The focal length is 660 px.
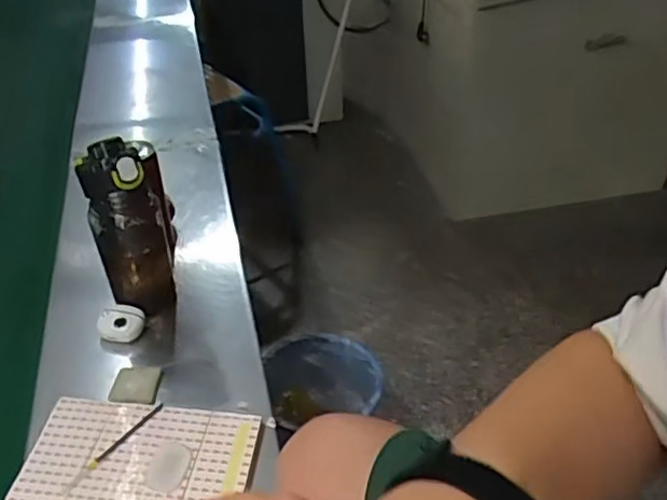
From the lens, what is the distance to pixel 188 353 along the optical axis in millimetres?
765

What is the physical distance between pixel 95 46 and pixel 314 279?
986 mm

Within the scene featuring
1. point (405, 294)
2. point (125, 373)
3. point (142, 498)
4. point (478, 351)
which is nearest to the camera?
point (142, 498)

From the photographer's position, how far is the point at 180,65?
4.434 feet

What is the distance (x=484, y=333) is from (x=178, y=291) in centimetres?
109.5

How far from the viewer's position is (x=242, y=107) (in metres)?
1.791

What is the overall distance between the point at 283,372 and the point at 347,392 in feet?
0.463

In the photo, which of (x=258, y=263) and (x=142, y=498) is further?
(x=258, y=263)

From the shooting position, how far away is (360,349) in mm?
1403

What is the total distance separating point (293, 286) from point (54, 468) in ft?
4.235

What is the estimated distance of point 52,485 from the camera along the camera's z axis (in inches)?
23.13

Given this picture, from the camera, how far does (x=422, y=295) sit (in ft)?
6.142

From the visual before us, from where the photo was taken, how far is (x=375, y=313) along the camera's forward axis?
1.845 m

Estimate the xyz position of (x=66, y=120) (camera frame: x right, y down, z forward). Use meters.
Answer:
(-0.487, -0.237, 1.187)

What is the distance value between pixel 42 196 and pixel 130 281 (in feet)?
1.185

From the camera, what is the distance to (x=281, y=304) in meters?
1.795

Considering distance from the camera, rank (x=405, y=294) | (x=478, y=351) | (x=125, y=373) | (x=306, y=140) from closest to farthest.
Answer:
1. (x=125, y=373)
2. (x=478, y=351)
3. (x=405, y=294)
4. (x=306, y=140)

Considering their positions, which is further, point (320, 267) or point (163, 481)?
point (320, 267)

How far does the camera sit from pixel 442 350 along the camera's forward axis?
66.49 inches

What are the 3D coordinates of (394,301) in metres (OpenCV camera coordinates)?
(0.171, 0.143, 1.869)

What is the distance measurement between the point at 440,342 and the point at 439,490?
148.7cm

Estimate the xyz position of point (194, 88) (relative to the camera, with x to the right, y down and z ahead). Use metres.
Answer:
(-0.284, -0.329, 1.342)
